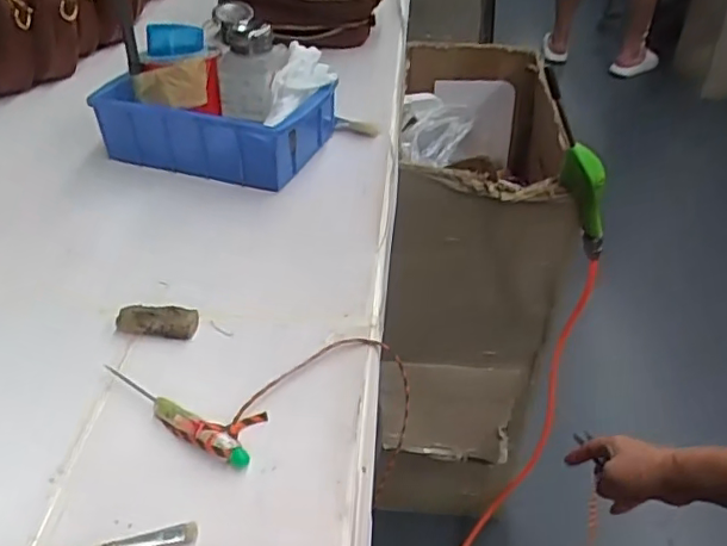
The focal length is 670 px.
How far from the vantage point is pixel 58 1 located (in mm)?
770

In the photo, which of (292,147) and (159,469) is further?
(292,147)

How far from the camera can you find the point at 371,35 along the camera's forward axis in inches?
38.27

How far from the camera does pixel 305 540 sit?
1.056 feet

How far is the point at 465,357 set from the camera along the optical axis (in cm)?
93.3

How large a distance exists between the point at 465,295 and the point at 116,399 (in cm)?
53.6

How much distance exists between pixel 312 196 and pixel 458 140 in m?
0.494

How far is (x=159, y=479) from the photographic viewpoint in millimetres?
357

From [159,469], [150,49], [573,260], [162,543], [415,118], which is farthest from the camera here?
[415,118]

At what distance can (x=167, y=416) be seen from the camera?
1.243 feet

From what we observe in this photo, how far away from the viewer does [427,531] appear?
3.754 ft

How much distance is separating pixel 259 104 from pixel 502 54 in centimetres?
65.2

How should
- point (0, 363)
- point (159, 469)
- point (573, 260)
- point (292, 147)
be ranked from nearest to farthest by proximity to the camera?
point (159, 469)
point (0, 363)
point (292, 147)
point (573, 260)

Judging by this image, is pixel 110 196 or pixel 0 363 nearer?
pixel 0 363

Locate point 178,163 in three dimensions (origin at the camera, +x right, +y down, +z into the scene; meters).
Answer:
(-0.175, -0.103, 0.628)

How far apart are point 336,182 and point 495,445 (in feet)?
1.758

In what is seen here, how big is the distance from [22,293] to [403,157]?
45.4 centimetres

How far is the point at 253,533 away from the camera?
32.8 centimetres

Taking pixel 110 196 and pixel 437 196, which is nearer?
pixel 110 196

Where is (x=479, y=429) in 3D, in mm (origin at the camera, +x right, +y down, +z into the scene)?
(170, 230, 975)

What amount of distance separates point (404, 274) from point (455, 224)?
9.7 centimetres

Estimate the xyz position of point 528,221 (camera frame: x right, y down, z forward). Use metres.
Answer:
(0.192, -0.060, 0.774)

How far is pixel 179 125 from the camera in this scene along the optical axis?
585 millimetres
